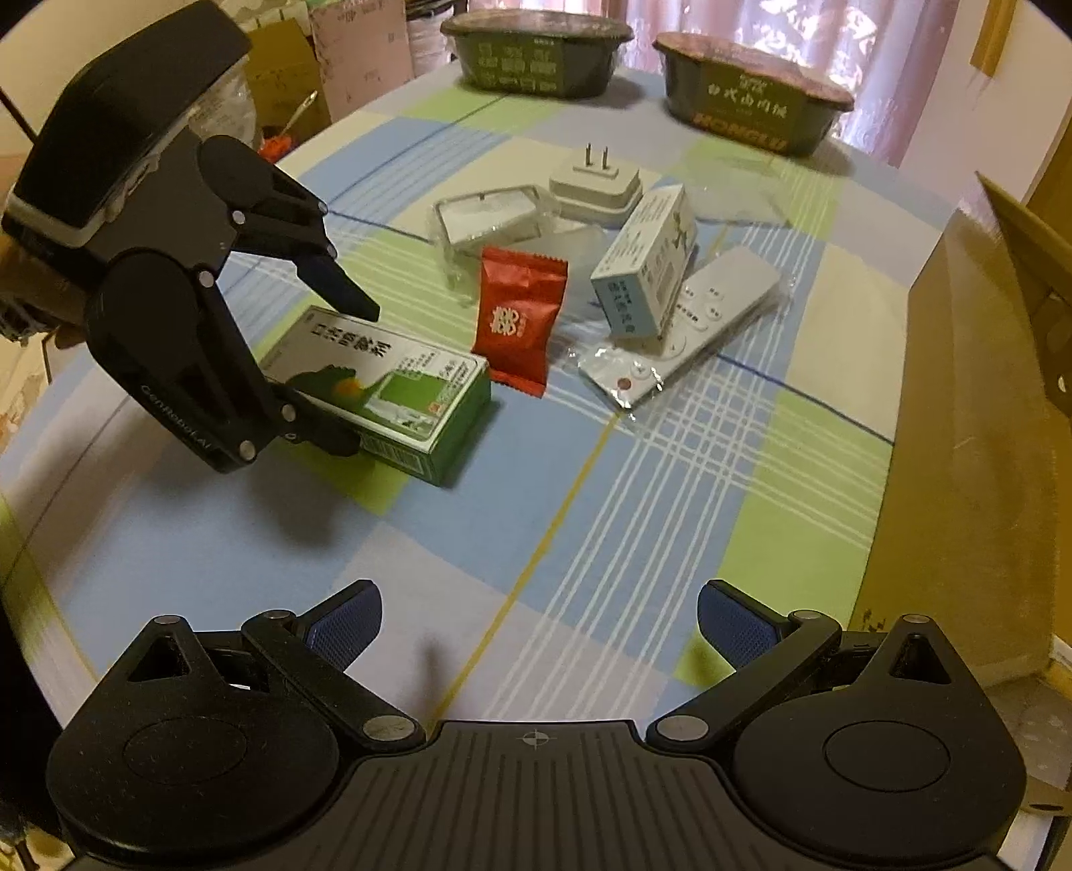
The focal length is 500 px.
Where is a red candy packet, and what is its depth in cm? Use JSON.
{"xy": [522, 289], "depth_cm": 24.2}
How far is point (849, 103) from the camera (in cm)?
31.4
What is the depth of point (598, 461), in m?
0.236
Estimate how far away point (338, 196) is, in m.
0.349
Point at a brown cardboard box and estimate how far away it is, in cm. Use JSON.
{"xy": [281, 68], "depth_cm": 75.4}
